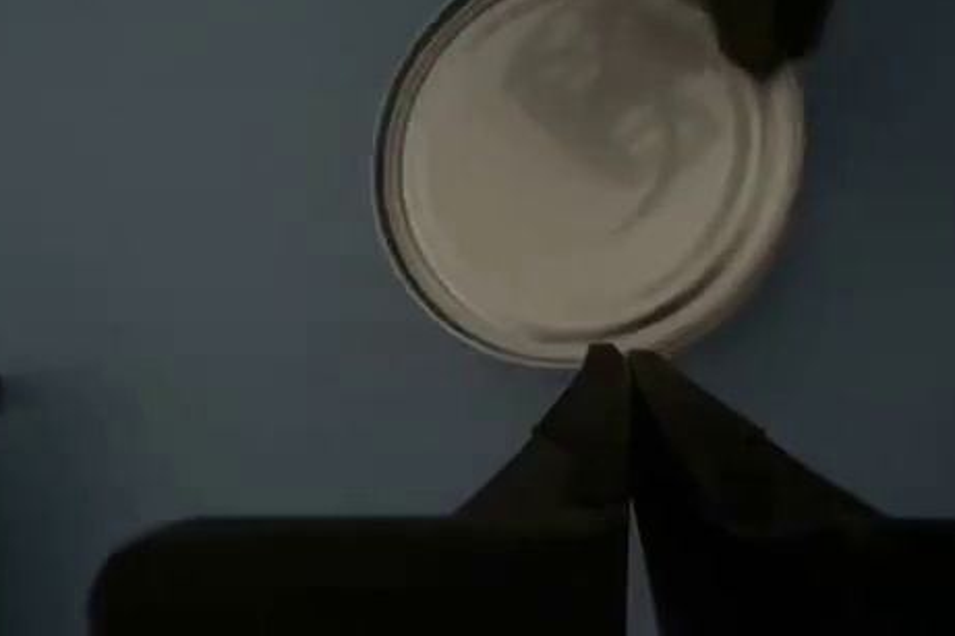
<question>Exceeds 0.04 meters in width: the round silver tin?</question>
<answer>yes</answer>
